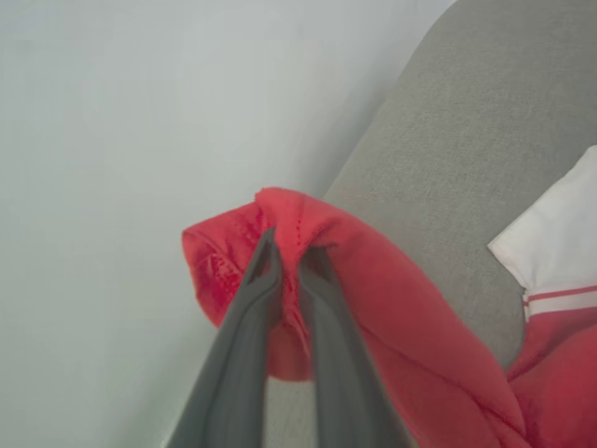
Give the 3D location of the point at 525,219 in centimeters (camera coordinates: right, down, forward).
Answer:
(19.9, -0.4, 25.8)

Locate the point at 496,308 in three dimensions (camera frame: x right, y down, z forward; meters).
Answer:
(0.160, 0.068, 0.241)

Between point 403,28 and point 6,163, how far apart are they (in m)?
0.598

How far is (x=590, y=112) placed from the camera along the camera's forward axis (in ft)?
0.917

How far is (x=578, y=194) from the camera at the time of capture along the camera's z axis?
249mm

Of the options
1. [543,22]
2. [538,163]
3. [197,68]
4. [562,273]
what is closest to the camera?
[562,273]

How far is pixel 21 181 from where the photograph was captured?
10.31 inches

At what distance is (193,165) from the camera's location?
0.367 metres

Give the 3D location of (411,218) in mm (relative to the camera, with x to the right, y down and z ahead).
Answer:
(115, -6, 306)

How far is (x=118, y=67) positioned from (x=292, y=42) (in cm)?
21.7

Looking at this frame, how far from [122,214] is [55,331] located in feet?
0.498

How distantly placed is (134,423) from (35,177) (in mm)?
412

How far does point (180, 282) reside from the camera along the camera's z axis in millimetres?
426

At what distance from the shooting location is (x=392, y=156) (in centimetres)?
36.3

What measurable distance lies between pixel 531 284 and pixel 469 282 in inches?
1.81

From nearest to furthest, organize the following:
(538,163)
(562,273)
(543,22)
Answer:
(562,273), (538,163), (543,22)

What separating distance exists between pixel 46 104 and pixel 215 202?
0.666 ft

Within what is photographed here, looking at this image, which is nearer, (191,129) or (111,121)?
(111,121)

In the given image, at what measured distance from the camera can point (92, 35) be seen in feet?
0.834

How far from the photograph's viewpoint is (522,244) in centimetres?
25.1

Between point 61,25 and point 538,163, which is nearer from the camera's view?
point 61,25

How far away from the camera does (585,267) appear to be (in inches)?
8.73

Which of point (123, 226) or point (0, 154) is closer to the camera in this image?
point (0, 154)
